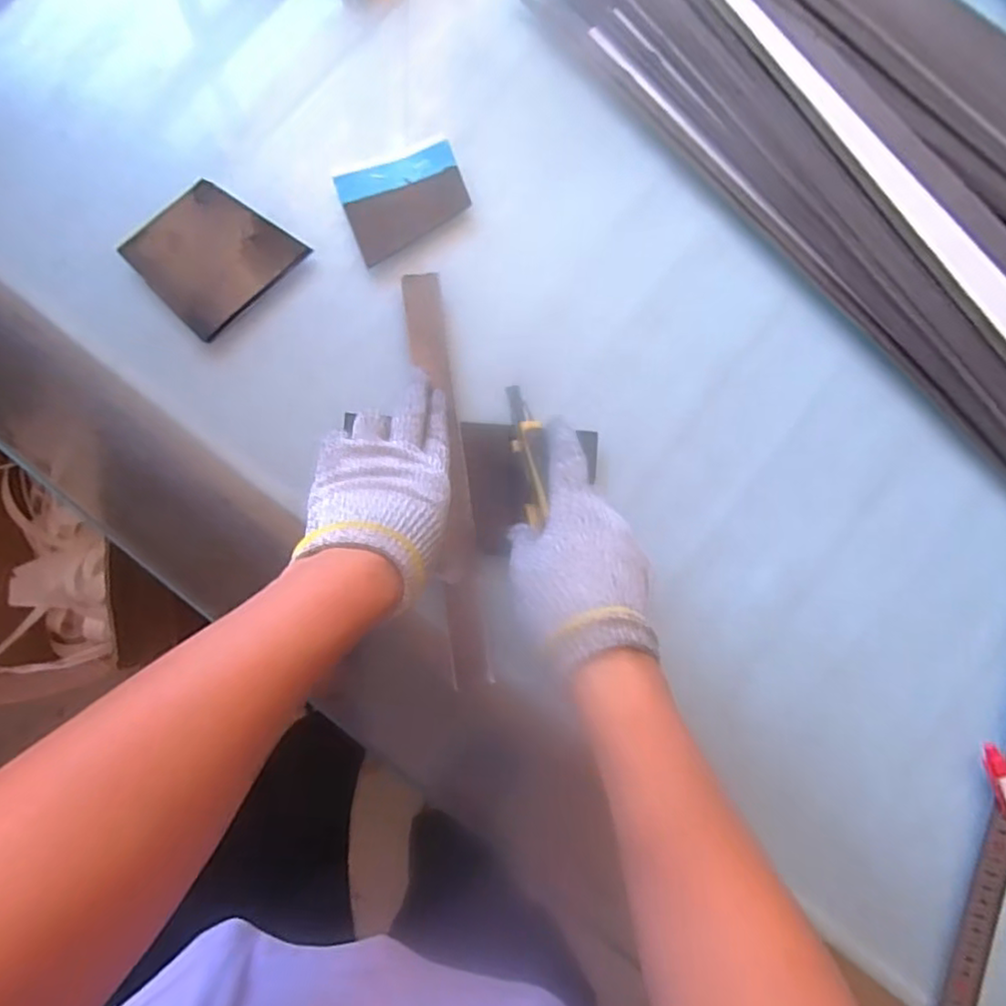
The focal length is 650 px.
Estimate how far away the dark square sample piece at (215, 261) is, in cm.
47.1
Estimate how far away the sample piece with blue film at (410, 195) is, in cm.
48.1
